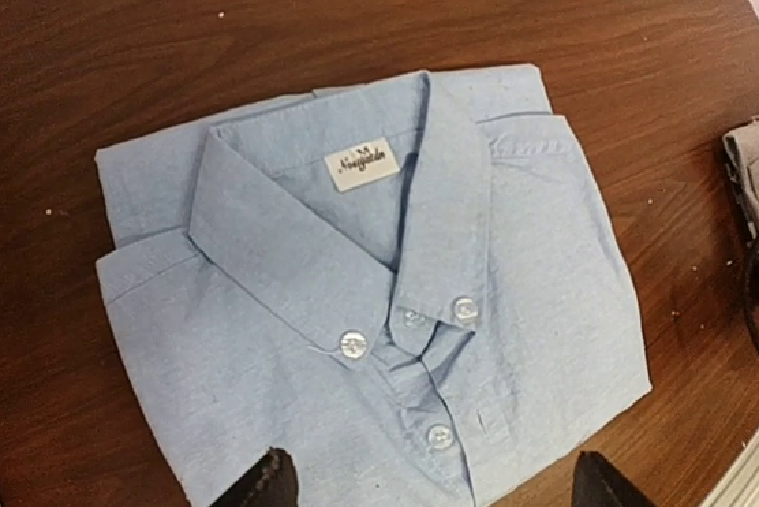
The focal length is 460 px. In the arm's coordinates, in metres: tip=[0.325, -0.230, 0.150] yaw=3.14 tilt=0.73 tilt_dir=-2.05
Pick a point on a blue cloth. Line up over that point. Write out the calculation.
Blue cloth: at (425, 331)
Spot straight below the gripper: (340, 405)
Gap right in the image ≈ 0.042 m
Gap up in the image ≈ 0.034 m
Image right, in the arm's axes = (cos(yaw), sin(yaw)) = (cos(3.14), sin(3.14)) = (-1.000, 0.002)
Image up, in the arm's axes = (-sin(yaw), cos(yaw)) = (-0.002, -1.000)
Move = gap right × image right + gap up × image up = 0.042 × (-1.000, 0.002) + 0.034 × (-0.002, -1.000) = (-0.042, -0.034) m
Goal = tip + move = (0.325, -0.230) + (-0.042, -0.034) = (0.283, -0.264) m
Length of the move = √((-0.042)² + (-0.034)²) = 0.054 m
Lined up to begin with (within 0.02 m)? 0.054 ≥ 0.02, so no
